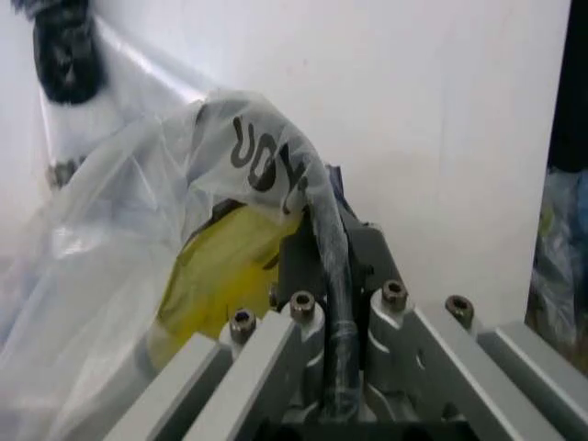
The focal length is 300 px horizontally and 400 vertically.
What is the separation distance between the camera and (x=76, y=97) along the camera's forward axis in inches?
12.45

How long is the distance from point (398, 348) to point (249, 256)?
66mm

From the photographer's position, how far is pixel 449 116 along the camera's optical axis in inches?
13.09

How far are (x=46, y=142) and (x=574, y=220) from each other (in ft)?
2.70

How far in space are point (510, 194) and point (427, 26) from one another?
189 millimetres

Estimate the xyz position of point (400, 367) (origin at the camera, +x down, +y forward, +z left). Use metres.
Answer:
(0.031, 0.085, -0.032)

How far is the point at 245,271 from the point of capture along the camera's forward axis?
12.8cm

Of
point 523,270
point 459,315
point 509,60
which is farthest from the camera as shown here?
point 523,270

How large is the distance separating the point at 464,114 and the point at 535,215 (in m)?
0.15

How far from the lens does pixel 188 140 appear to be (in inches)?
5.75

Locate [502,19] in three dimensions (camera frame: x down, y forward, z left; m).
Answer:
(-0.153, 0.296, -0.214)

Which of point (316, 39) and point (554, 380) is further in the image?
point (316, 39)

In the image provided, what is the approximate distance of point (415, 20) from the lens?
30.1 cm

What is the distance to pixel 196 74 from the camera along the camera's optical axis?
0.33 m

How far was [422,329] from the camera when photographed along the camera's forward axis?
0.07 m

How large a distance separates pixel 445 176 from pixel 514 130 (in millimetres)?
81

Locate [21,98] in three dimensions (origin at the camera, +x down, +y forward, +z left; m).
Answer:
(-0.112, 0.355, 0.323)

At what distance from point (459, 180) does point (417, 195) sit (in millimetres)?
50

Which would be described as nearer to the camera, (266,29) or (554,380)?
(554,380)

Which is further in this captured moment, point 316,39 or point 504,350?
point 316,39

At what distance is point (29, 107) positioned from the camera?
0.36 m

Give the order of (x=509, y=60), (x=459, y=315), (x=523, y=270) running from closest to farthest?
1. (x=459, y=315)
2. (x=509, y=60)
3. (x=523, y=270)

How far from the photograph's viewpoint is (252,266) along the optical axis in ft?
0.42
